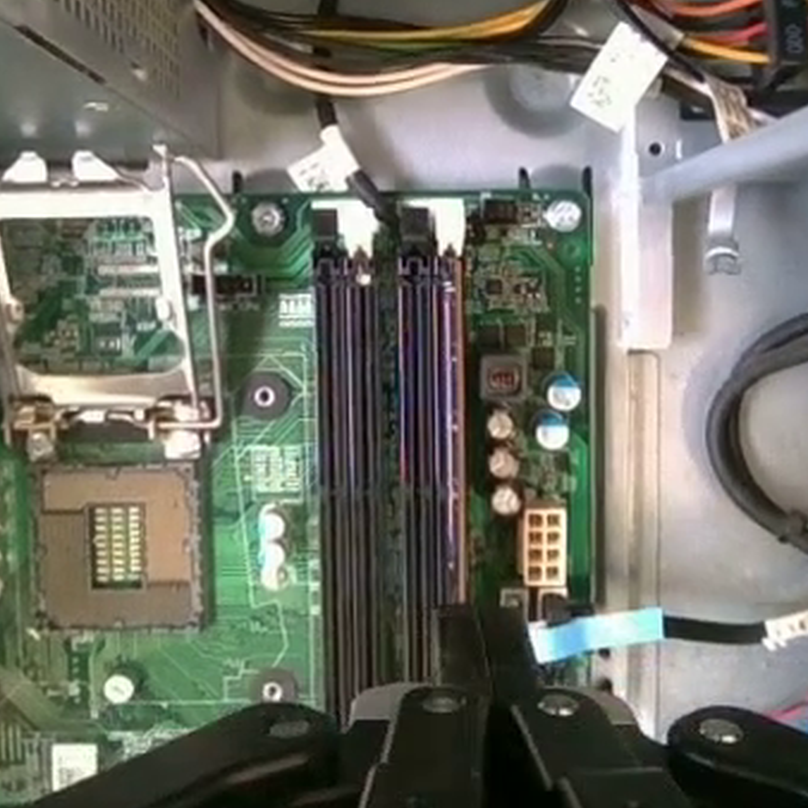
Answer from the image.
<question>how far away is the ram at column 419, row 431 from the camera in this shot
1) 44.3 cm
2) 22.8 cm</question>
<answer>2)</answer>
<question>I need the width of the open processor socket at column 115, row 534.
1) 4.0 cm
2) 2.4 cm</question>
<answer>1)</answer>
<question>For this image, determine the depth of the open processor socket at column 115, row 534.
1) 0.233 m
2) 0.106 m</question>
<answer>1)</answer>
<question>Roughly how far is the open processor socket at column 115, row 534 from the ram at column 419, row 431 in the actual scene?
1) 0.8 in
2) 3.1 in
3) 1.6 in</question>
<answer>2)</answer>
